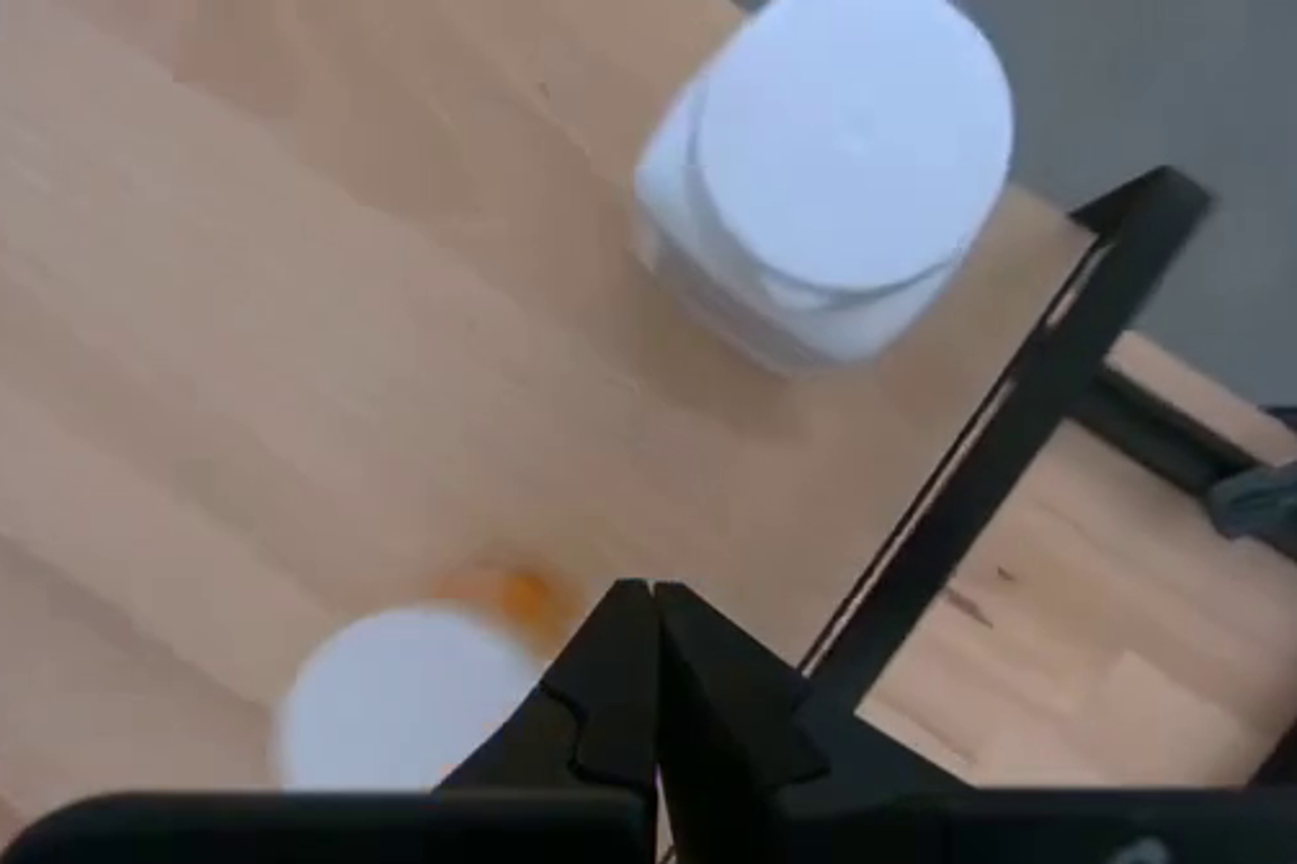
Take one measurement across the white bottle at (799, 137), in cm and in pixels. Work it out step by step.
True size ≈ 4.1 cm
Edge pixels: (715, 59), (948, 274)
Apparent size = √((948 - 715)² + (274 - 59)²) = 317 px
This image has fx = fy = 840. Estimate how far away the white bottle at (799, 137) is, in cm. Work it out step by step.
Distance from the camera = focal length × true size / apparent size = 840 × 4.1 / 317 = 10.9 cm
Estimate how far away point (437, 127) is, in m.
0.19
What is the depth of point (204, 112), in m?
0.19
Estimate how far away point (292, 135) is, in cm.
19.3
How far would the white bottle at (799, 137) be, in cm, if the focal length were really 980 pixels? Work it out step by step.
Distance from the camera = focal length × true size / apparent size = 980 × 4.1 / 317 = 12.7 cm
